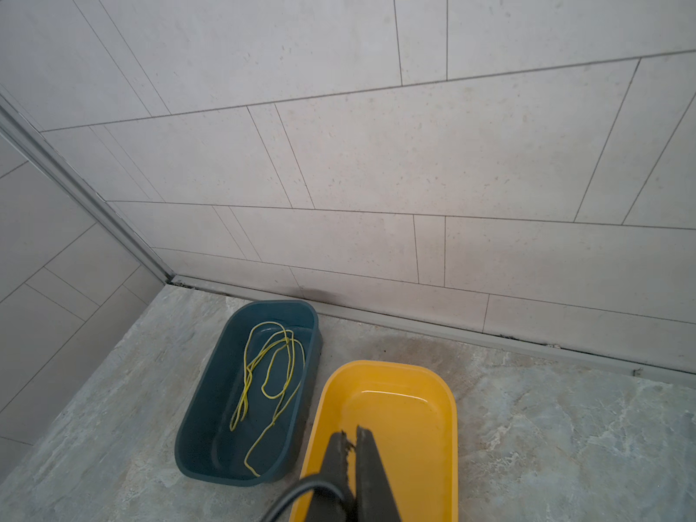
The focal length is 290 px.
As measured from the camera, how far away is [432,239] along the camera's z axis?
14.69 inches

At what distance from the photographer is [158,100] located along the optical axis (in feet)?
1.238

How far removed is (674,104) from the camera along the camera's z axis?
0.206 metres

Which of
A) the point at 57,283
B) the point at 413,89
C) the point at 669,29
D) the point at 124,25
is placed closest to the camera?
the point at 669,29

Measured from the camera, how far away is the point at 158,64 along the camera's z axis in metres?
0.341

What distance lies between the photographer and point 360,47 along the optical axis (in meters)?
0.255

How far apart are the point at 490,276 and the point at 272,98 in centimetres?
32.5

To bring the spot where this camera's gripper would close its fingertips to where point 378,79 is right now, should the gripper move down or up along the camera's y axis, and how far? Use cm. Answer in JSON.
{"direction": "up", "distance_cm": 20.4}

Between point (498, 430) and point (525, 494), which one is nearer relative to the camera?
point (525, 494)

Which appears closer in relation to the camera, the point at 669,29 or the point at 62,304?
the point at 669,29

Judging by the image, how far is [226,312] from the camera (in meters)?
0.598

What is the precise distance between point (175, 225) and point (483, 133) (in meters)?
0.561

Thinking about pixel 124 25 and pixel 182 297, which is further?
pixel 182 297

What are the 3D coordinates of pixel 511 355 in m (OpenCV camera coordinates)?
(0.232, 0.127, 0.405)

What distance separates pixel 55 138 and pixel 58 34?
9.03 inches

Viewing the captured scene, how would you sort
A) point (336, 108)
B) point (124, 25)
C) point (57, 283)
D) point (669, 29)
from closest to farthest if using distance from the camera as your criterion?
point (669, 29) < point (336, 108) < point (124, 25) < point (57, 283)

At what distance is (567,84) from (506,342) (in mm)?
323

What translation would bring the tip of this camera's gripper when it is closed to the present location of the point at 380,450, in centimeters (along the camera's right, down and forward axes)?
(4.1, 17.2, 27.1)

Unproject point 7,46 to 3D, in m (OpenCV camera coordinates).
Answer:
(-0.436, -0.259, 0.405)

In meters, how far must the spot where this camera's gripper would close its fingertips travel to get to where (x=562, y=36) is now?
0.269

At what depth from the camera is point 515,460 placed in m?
0.327

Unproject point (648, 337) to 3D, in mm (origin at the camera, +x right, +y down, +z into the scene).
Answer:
(370, 88, 348)

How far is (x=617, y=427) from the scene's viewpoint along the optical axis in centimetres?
32.4

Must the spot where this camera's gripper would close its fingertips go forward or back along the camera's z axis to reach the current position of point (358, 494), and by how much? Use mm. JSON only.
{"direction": "back", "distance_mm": 26}

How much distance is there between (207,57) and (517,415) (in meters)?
0.520

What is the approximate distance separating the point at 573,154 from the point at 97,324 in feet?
2.811

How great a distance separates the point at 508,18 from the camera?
0.686 feet
